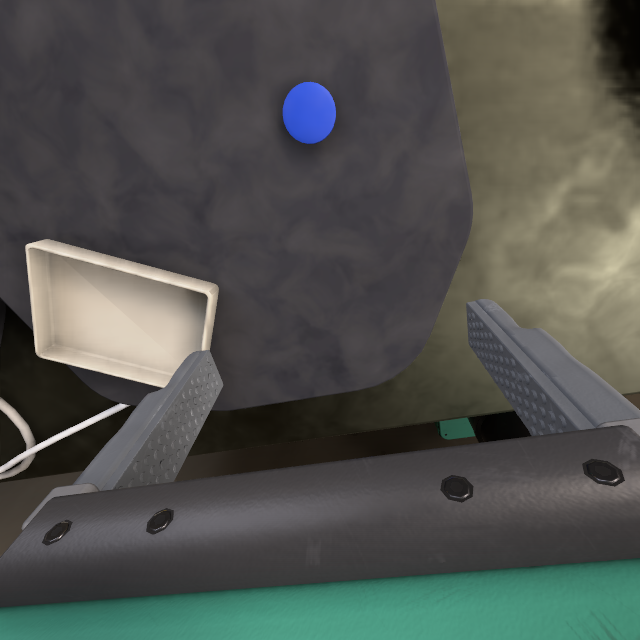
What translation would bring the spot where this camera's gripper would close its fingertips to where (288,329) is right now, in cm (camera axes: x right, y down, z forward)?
(-4.1, -0.1, 22.6)

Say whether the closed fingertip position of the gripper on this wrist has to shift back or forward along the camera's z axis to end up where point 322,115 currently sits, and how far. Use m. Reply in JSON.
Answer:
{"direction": "forward", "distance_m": 0.133}

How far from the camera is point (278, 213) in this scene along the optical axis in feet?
1.076

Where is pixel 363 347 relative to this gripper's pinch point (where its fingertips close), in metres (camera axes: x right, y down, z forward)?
(0.041, 0.019, 0.231)

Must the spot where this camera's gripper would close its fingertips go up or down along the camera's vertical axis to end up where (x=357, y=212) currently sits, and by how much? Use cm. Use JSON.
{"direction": "up", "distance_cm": 11.2}

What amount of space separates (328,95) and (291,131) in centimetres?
4.0

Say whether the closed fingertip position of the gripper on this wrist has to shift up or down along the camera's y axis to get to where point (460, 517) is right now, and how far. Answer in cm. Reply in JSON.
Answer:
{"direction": "down", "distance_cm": 1.7}

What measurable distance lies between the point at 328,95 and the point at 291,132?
0.040 metres

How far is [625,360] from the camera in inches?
17.71

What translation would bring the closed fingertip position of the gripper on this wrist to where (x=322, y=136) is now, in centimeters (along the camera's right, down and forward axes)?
(-0.5, -16.6, 14.0)

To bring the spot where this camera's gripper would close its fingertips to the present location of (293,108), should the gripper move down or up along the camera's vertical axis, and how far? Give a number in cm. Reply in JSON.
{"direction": "up", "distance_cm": 18.5}

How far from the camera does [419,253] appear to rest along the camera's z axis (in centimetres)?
33.7

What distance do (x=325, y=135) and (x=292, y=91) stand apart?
0.041 metres

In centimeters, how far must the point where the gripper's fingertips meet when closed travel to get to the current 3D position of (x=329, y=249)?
20.4

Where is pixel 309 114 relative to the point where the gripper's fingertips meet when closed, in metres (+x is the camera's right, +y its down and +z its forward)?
(-0.015, -0.180, 0.133)

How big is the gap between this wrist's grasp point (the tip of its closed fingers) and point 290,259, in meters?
0.210

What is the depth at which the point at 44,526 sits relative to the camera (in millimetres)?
66

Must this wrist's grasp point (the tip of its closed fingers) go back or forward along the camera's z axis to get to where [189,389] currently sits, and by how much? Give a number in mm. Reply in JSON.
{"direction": "back", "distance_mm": 18}

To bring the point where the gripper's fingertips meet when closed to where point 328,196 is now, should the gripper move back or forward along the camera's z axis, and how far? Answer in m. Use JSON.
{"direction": "forward", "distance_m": 0.167}

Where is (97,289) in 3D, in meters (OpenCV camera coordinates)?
(-0.235, -0.032, 0.366)
